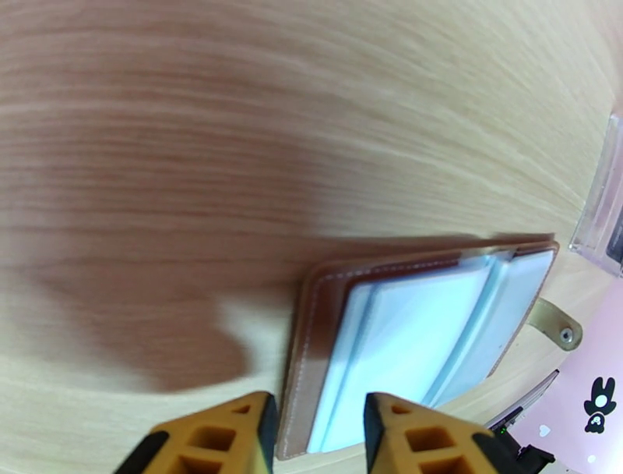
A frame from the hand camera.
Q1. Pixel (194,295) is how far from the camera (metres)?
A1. 0.077

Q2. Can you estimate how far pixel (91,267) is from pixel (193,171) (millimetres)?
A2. 33

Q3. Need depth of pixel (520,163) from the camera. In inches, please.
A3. 4.1

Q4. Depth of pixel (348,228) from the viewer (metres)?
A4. 0.086

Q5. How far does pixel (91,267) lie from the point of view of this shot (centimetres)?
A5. 6.1

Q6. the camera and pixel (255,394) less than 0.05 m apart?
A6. no

